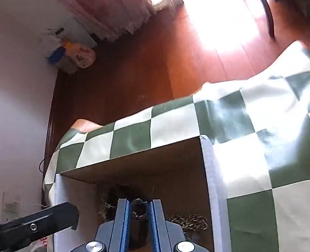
From the viewpoint of this photo, point (114, 145) is 13.8 inches away.
From the viewpoint of this photo, point (275, 124) is 9.1 inches away.
From the viewpoint of this photo, point (114, 205) is 9.3 inches away.
From the viewpoint of this photo, point (52, 133) is 44.6 inches away.
From the viewpoint of this photo, point (52, 76) is 49.9 inches away.
From the viewpoint of this photo, point (128, 114) is 38.3 inches away.
The distance from the camera to point (255, 220) is 7.1 inches.
